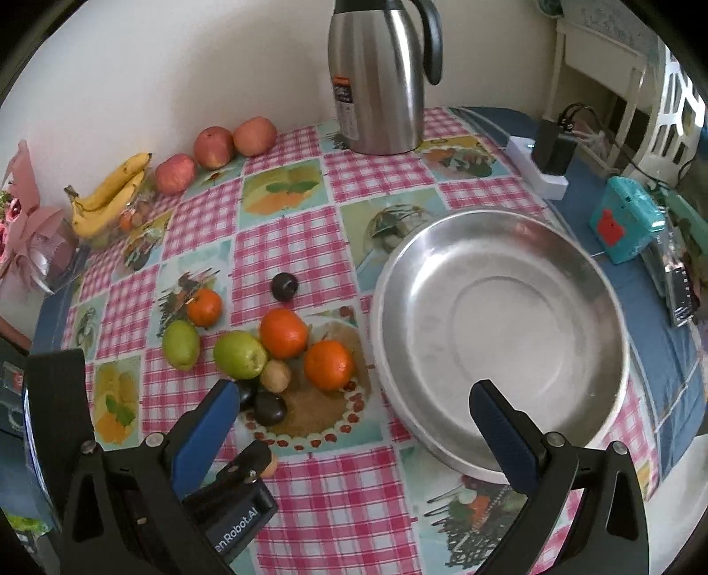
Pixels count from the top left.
How much extra distance from the camera does the point at [202, 391] have compared with the point at [542, 398]?
4.1 centimeters behind.
How much extra distance from the camera does the point at [268, 396] have compared with the point at [451, 445]?
3.7 centimeters behind.
Compare the depth of the point at [277, 146] and the point at [321, 396]. Which is farther?
It would be the point at [277, 146].
Depth reading at the point at [449, 224]?
It's 22.7 centimeters away.
So how far is the point at [451, 445] from the point at [449, 224]?
Approximately 18.2 centimeters.
